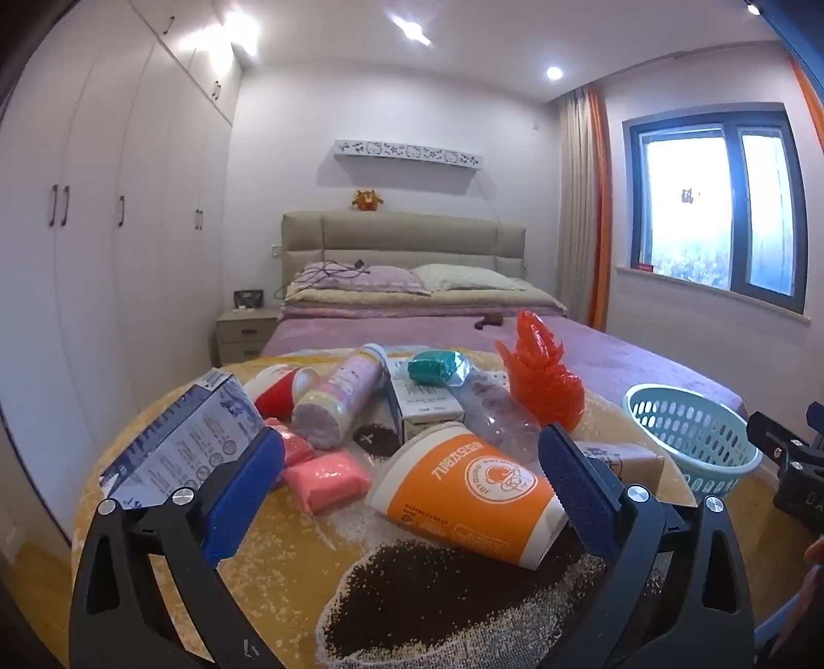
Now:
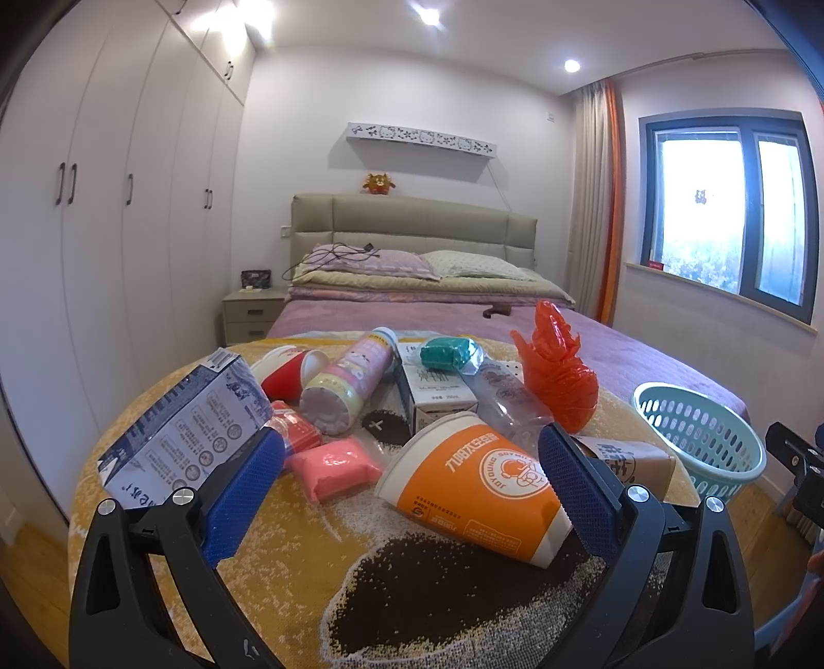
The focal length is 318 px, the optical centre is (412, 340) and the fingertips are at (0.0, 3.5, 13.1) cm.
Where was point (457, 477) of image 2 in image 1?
[443, 485]
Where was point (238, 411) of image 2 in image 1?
[232, 428]
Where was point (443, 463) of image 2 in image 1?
[430, 472]
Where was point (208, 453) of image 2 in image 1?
[205, 468]
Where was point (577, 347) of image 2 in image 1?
[560, 354]
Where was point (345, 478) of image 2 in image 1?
[337, 490]
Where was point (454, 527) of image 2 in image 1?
[443, 532]
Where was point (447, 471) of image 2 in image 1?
[433, 479]
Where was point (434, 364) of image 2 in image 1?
[421, 377]
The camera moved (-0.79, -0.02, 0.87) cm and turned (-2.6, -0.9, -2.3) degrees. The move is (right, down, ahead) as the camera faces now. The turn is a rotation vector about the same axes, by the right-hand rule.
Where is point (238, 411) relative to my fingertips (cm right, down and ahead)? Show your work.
Same point in image 1: (232, 428)
Lens distortion: too large to triangulate
Depth by eye ≈ 18.5 cm
Right of the camera ≈ -11.6 cm
Down from the camera ≈ 4.7 cm
Offset = (right, down, depth) − fingertips = (-11.6, 4.7, 18.5) − (0.0, 3.5, 13.1) = (-11.6, 1.2, 5.4) cm
Between the fingers? no
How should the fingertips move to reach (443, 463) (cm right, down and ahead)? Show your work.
Same point in image 1: (430, 472)
Lens distortion: too large to triangulate
Depth by eye ≈ 18.4 cm
Right of the camera ≈ 1.9 cm
Down from the camera ≈ 7.6 cm
Offset = (right, down, depth) − fingertips = (1.9, 7.6, 18.4) − (0.0, 3.5, 13.1) = (1.9, 4.1, 5.3) cm
Between the fingers? no
